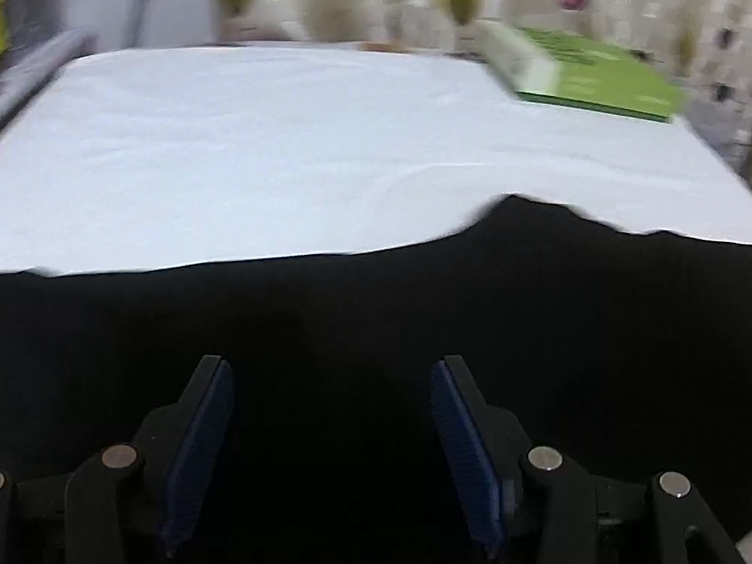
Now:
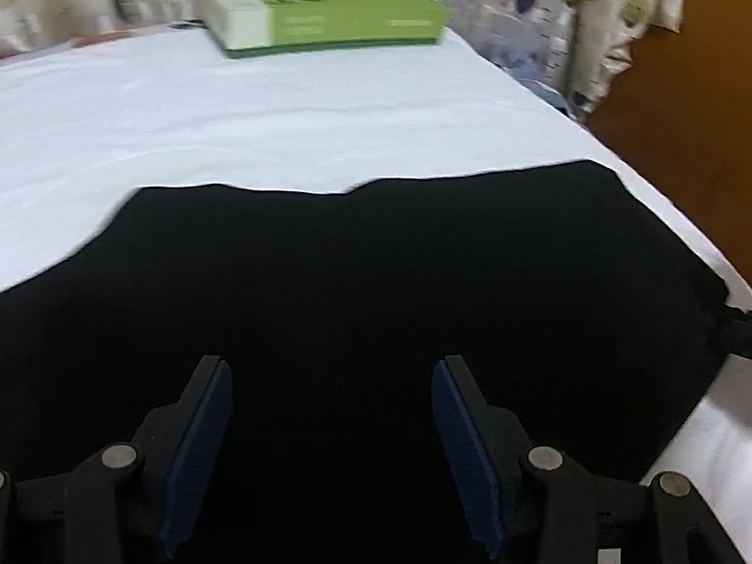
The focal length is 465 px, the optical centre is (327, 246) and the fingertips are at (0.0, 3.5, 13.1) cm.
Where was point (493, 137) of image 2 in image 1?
[722, 214]
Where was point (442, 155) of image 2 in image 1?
[693, 221]
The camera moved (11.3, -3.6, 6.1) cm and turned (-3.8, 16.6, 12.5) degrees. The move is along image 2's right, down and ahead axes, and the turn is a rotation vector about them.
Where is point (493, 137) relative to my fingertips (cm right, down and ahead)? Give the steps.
Match in image 1: (722, 214)
Lens distortion: too large to triangulate
Depth ≈ 33.3 cm
Right of the camera ≈ 12.7 cm
Down from the camera ≈ -8.3 cm
Offset = (right, down, depth) − fingertips = (12.7, -8.3, 33.3) − (0.0, 3.5, 13.1) = (12.7, -11.8, 20.2) cm
Between the fingers? no
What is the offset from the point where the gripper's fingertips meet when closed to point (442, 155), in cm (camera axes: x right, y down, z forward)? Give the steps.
Match in image 1: (693, 221)
Lens distortion: too large to triangulate
Depth ≈ 30.5 cm
Right of the camera ≈ 7.8 cm
Down from the camera ≈ -6.2 cm
Offset = (right, down, depth) − fingertips = (7.8, -6.2, 30.5) − (0.0, 3.5, 13.1) = (7.8, -9.7, 17.4) cm
Between the fingers? no
